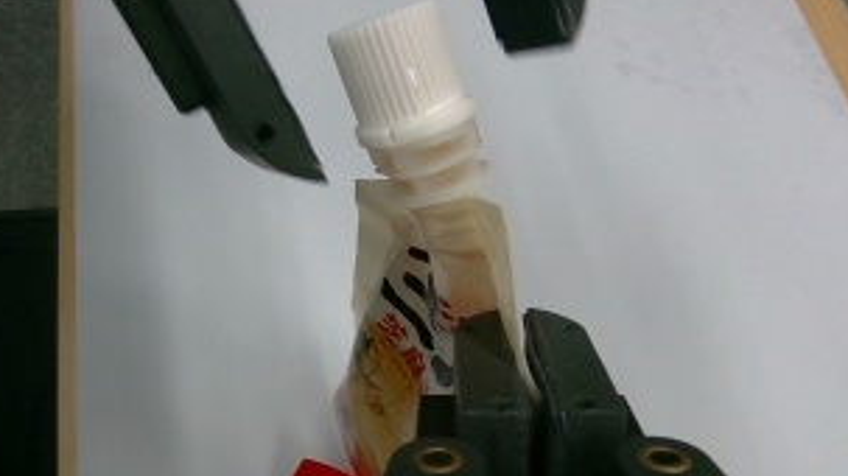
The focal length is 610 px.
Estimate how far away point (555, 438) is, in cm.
7.6
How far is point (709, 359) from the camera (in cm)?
32.4
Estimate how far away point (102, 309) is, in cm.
25.9
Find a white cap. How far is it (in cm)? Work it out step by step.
Position in the image: (410, 102)
Endpoints: (351, 94), (452, 60)
Apparent size = √((452 − 351)² + (94 − 60)²) = 107 px
Physical size ≈ 1.6 cm
Distance from the camera = focal length × physical size ÷ apparent size = 610 × 1.6 ÷ 107 = 9.1 cm
